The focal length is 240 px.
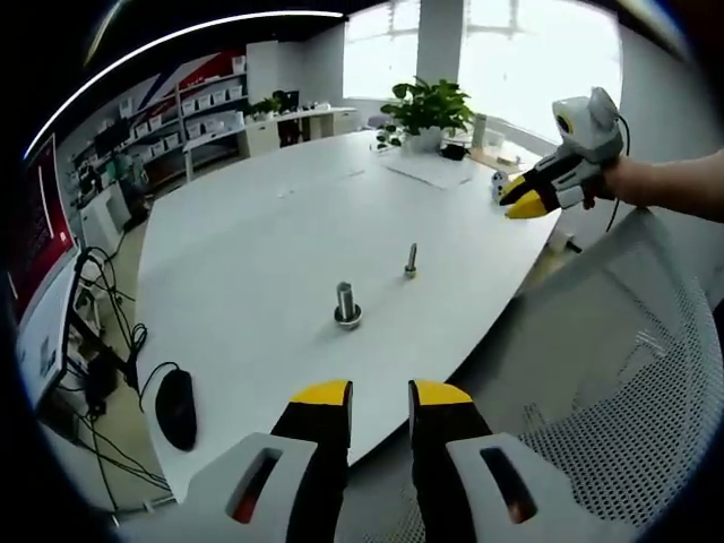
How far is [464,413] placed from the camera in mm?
75

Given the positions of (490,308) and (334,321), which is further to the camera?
(490,308)

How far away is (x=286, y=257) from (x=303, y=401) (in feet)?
1.198

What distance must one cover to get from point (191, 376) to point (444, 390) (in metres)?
0.330

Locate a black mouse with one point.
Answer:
(175,407)

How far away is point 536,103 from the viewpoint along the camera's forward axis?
1570 mm

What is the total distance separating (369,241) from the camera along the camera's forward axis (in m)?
0.452

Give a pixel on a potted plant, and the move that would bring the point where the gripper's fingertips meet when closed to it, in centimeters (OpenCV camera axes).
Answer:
(428,108), offset (21.1, -73.8, 67.2)

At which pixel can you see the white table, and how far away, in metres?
[260, 227], 0.484 metres

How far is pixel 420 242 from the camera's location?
1.493 feet

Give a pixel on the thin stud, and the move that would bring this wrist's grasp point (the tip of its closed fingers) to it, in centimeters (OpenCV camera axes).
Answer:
[411,261], offset (5.5, -7.1, 24.8)

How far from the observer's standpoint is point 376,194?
60.6 cm

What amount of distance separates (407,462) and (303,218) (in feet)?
1.619

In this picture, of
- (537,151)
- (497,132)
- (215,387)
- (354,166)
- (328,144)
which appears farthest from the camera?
(537,151)

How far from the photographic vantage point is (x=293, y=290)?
35.7 centimetres

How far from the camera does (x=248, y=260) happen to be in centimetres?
40.4

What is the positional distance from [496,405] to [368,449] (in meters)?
0.156

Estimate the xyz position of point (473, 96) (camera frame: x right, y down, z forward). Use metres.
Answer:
(1.099, -2.046, 2.020)

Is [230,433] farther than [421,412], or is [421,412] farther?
[230,433]

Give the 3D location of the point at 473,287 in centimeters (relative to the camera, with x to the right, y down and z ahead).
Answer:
(15.8, 2.1, 37.2)

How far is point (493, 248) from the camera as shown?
455 mm

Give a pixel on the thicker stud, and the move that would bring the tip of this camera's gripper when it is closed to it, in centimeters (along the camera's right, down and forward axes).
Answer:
(348, 304), offset (-3.2, -1.4, 16.2)
